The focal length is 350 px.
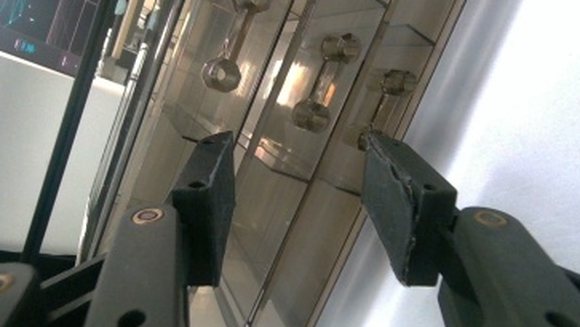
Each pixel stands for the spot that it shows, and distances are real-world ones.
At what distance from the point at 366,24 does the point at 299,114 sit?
0.04 m

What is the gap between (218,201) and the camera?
0.282ft

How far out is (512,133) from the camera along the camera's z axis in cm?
12.1

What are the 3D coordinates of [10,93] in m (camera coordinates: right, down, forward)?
(-0.916, -0.231, 1.100)

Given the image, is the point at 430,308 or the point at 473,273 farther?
the point at 430,308

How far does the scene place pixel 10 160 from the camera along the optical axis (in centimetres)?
110.2

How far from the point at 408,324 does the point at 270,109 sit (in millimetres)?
95

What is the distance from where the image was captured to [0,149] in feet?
3.56

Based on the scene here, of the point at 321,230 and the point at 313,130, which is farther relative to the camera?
the point at 321,230

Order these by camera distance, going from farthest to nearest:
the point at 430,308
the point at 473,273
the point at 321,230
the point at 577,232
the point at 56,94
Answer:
the point at 56,94, the point at 321,230, the point at 430,308, the point at 577,232, the point at 473,273

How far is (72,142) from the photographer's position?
0.89m

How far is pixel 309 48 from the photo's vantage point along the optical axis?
4.85 inches

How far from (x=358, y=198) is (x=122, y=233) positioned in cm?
11.0

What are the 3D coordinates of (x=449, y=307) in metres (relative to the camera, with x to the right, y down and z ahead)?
(0.035, 0.031, 0.076)

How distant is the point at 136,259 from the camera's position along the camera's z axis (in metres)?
0.06

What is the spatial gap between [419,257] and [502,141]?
6.5 centimetres

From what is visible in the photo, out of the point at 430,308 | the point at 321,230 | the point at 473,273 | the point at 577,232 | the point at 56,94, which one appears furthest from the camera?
the point at 56,94

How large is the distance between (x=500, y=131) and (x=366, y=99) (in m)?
0.05

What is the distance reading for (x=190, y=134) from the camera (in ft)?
0.38

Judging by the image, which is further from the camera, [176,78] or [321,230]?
[321,230]

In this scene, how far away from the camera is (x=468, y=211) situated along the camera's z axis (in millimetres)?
78

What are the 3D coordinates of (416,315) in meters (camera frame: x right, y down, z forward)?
(0.047, 0.056, 0.129)

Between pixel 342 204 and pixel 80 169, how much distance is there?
1372 mm
